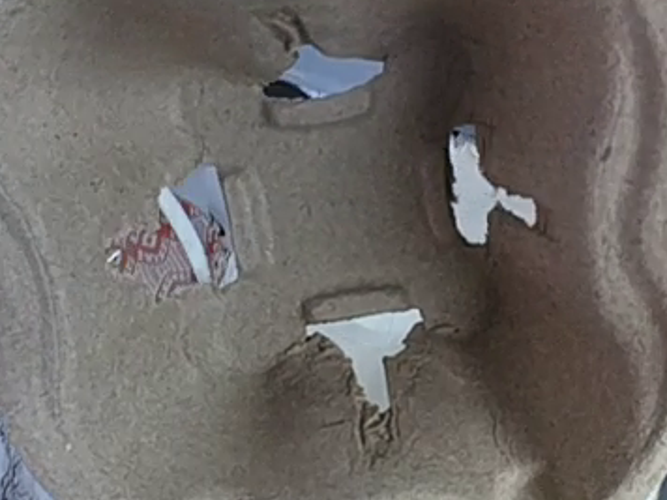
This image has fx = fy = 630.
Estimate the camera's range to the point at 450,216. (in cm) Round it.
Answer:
12 cm
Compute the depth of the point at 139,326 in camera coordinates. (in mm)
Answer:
97 mm
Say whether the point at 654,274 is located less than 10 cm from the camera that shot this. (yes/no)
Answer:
yes
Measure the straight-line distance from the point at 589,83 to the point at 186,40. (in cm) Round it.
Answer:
6 cm
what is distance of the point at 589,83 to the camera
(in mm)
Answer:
79 mm
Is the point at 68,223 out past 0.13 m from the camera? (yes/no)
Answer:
no
